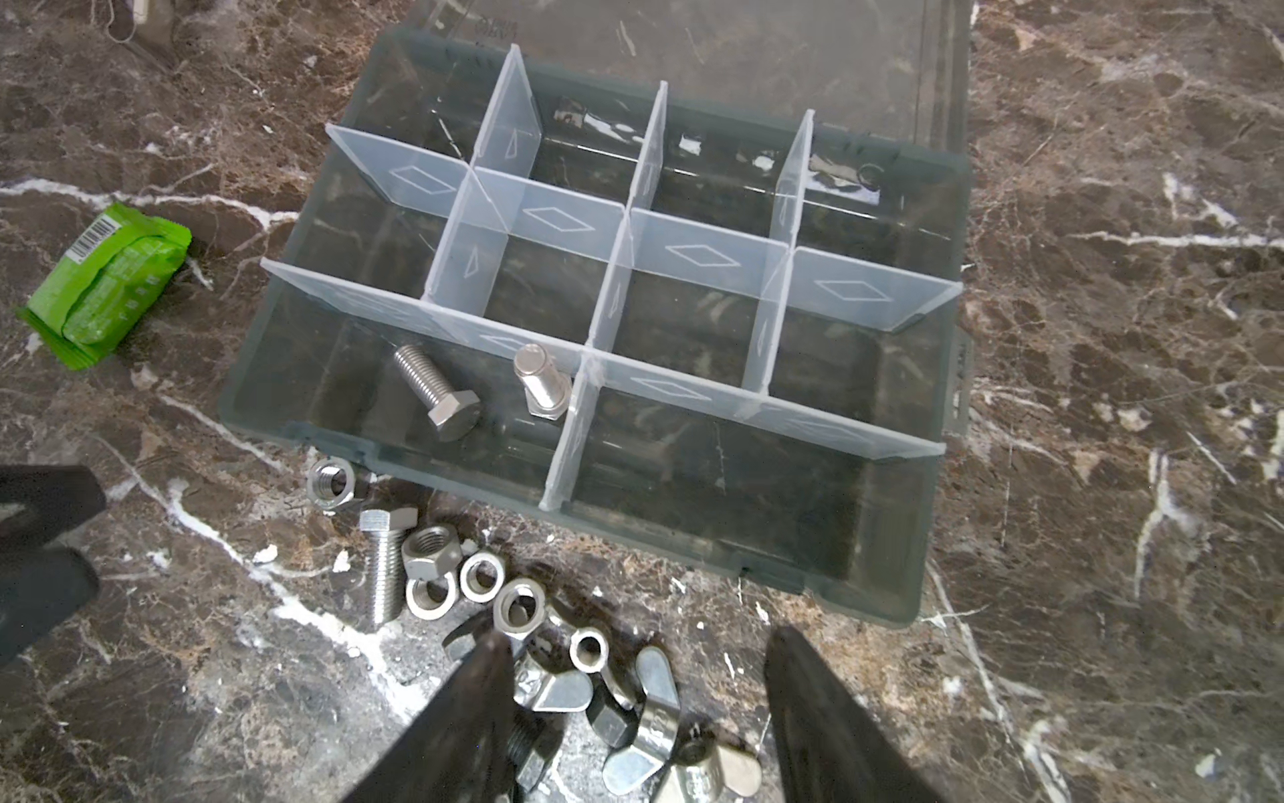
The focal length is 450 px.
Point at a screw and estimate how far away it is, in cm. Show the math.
Location: (452, 405)
Endpoints: (418, 348), (466, 433)
Span in pixels = sqrt((466 - 418)^2 + (433 - 348)^2) = 98 px
True span ≈ 4.8 cm
Distance = focal length * true span / span in pixels = 450 * 4.8 / 98 = 22.0 cm
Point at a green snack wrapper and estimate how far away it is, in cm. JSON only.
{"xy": [114, 272], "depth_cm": 23.6}
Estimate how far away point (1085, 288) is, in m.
0.247
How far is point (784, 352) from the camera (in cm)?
24.1
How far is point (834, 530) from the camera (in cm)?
22.3
